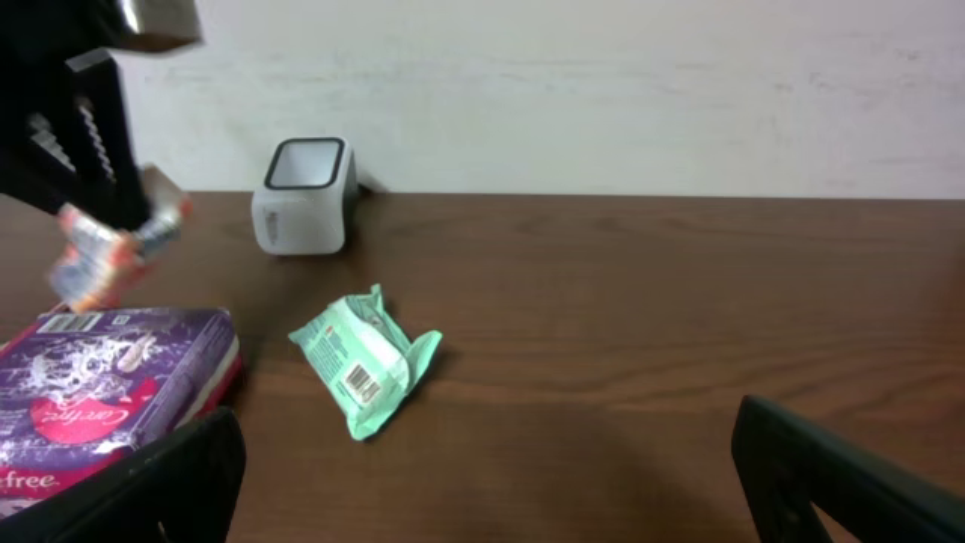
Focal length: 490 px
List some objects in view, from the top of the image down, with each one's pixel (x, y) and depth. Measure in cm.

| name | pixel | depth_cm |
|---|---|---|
| white electronic device | [303, 205] | 46.3 |
| light green packet | [367, 362] | 30.7 |
| purple box | [79, 394] | 25.4 |

